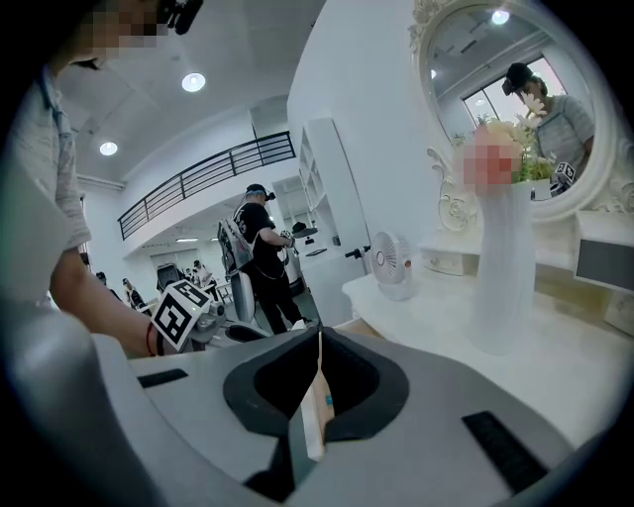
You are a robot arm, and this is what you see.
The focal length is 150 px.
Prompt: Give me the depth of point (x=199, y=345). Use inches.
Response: approx. 6.0 inches

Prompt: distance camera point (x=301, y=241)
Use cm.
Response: approx. 272.1 centimeters

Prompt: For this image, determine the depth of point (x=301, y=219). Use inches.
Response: approx. 142.2 inches

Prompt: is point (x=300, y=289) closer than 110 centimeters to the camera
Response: no

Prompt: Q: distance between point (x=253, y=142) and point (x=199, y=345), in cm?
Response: approx. 444.6 centimeters

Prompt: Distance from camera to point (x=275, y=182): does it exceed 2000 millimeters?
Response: yes

